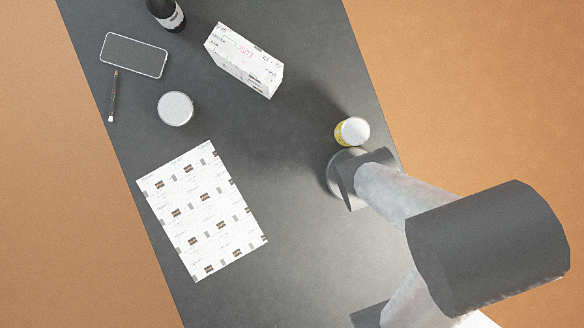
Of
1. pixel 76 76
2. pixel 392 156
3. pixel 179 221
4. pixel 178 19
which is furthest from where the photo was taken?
pixel 76 76

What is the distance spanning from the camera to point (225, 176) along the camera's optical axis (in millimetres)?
1077

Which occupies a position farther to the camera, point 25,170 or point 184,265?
point 25,170

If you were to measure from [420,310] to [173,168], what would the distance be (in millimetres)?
743

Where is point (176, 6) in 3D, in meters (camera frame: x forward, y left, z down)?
(0.956, 0.257, -0.352)

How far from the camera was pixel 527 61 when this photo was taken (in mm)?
1924

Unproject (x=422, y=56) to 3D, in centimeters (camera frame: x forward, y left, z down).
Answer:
(190.5, -58.2, -48.0)

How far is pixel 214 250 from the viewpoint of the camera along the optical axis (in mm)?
1081

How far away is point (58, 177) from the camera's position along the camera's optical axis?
185.6cm

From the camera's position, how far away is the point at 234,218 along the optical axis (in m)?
1.080

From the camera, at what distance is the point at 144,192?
1.070 metres

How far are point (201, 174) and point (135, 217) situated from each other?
0.945 metres

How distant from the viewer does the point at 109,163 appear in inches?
73.34

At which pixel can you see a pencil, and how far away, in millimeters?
[113, 96], 1052 millimeters

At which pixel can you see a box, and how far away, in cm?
(244, 60), 86.7 cm

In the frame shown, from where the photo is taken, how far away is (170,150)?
1070mm

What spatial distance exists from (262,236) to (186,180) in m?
0.238

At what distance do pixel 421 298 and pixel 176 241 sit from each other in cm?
73.5

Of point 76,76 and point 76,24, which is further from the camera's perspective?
point 76,76

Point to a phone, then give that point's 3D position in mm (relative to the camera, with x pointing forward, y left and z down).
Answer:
[133, 55], at (1051, 388, -267)
